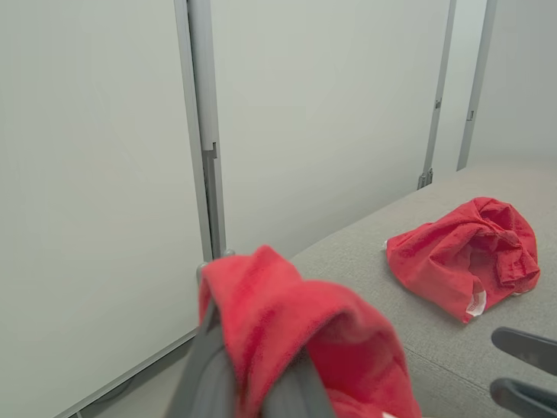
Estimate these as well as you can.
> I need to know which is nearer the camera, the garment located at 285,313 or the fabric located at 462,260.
garment
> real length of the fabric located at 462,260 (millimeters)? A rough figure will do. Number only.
184
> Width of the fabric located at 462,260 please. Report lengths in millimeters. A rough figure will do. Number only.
124
